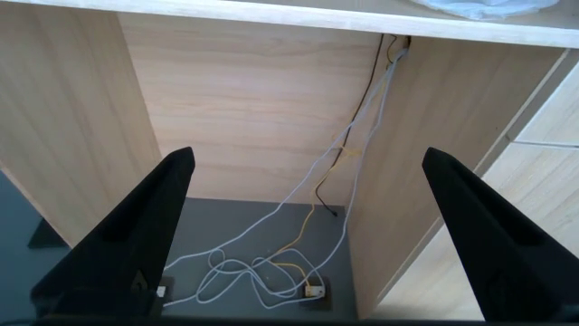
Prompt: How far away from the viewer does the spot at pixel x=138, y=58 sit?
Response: approximately 81.5 cm

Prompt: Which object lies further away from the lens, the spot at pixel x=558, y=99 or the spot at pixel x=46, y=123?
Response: the spot at pixel x=46, y=123

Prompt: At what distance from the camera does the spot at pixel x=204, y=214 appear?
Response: approximately 118.7 cm

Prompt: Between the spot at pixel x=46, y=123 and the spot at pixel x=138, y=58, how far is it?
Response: approximately 33.9 cm

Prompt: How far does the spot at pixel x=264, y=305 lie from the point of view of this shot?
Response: approximately 100.2 cm

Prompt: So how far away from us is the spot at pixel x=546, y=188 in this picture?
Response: approximately 46.5 cm

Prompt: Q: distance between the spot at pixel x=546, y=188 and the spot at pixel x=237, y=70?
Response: approximately 71.9 cm

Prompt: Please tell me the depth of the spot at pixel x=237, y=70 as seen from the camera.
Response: approximately 83.8 cm

